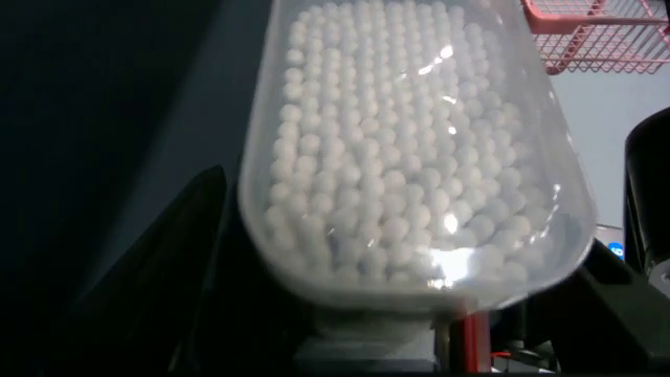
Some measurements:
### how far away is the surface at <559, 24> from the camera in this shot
0.547 meters

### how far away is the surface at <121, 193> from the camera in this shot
0.151 meters

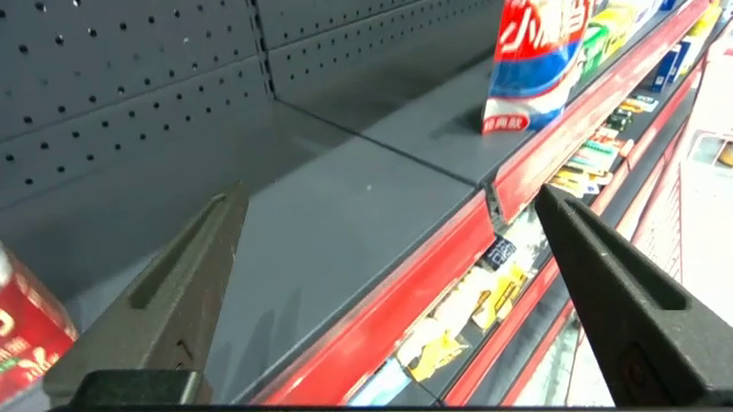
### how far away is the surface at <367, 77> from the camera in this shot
0.524 meters

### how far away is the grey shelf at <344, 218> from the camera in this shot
0.307 meters

